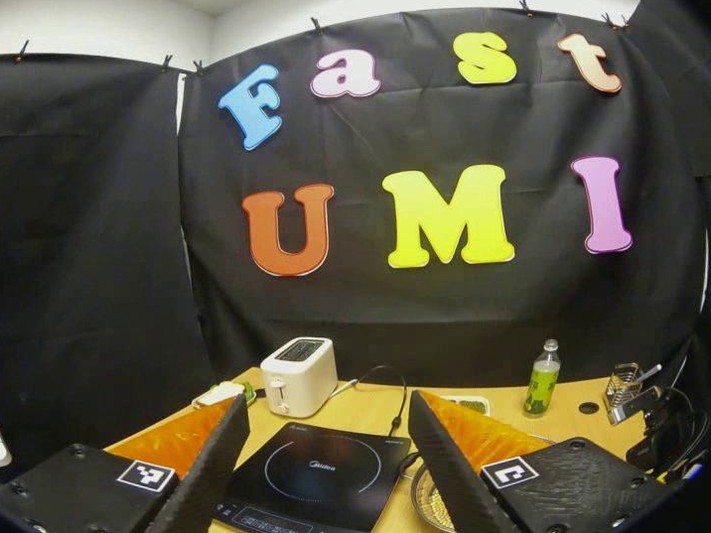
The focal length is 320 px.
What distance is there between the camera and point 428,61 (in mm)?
727

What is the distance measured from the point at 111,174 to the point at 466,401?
125.6 cm

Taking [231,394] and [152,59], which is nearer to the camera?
[231,394]

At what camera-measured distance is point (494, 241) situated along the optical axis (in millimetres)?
760

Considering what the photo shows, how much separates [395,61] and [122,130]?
943mm

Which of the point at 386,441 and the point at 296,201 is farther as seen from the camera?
the point at 296,201

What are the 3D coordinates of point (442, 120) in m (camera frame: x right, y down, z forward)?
(0.241, -0.443, 0.751)

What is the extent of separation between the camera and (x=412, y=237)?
815 mm

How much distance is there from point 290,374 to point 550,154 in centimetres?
88.9

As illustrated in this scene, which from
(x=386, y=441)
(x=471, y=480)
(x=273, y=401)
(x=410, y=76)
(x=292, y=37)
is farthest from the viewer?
(x=292, y=37)

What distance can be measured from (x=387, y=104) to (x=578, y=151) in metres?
0.558

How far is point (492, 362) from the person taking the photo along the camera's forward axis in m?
0.782

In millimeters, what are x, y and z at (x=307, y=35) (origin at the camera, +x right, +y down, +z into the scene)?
(-148, -910, 812)

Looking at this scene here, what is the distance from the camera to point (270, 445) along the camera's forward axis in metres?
0.488

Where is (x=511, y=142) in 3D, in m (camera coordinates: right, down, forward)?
(0.420, -0.368, 0.710)

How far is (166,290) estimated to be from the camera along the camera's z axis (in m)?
0.910

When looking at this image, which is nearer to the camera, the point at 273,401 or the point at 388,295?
the point at 273,401

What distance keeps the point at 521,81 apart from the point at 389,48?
16.17 inches

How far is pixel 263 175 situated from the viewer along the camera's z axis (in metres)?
0.908

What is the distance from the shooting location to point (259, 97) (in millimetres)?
885

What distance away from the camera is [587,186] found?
0.654 metres

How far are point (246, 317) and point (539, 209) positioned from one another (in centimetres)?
93.2

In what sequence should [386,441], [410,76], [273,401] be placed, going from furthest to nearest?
[410,76]
[273,401]
[386,441]
